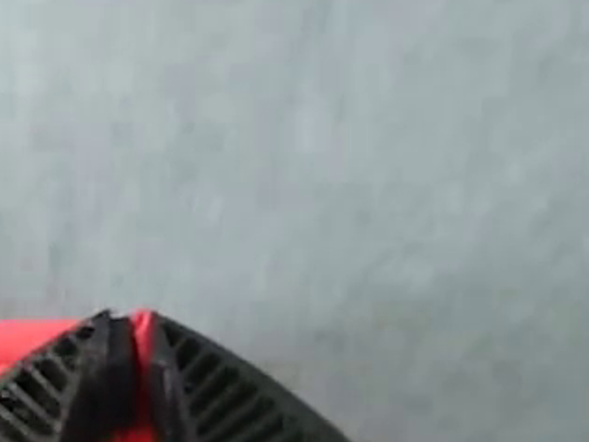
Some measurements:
d(pixel [337, 413], pixel [272, 51]) (mm): 144
measured depth of pixel [450, 301] (mm): 310
pixel [448, 350]–pixel [450, 301] distance (mm): 17
pixel [272, 51] camera distance (mm): 342
pixel [337, 413] depth from viewpoint (mm): 298
pixel [578, 396] depth value (mm): 300
depth at pixel [45, 299] (mm): 315
